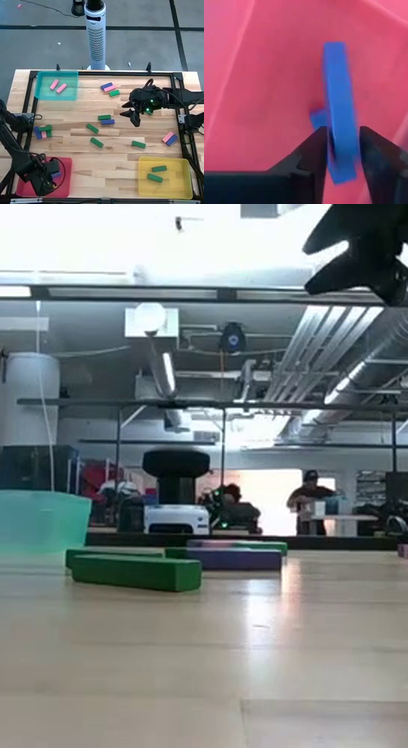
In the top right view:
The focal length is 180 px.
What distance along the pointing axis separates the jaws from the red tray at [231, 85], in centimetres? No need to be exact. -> About 6 centimetres.
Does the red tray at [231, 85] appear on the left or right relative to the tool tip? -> Left.
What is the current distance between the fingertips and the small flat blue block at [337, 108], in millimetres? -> About 24 millimetres.
